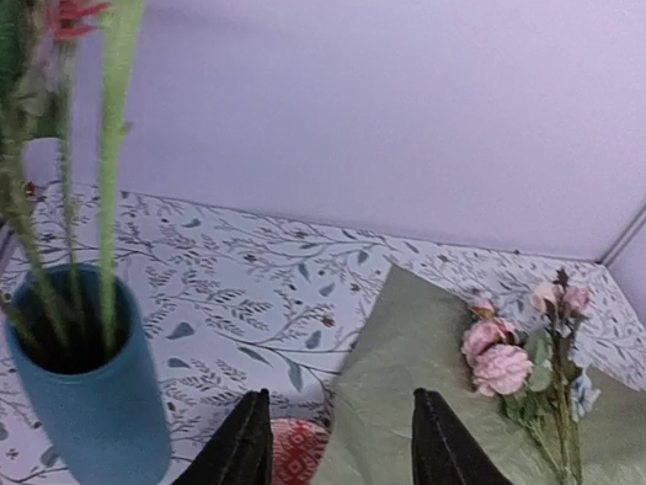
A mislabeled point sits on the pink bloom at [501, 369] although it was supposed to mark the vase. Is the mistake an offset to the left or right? Right.
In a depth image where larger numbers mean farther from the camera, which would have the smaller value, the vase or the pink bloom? The vase.
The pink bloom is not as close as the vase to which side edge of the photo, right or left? Left.
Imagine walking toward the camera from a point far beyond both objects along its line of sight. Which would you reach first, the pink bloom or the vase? The pink bloom.
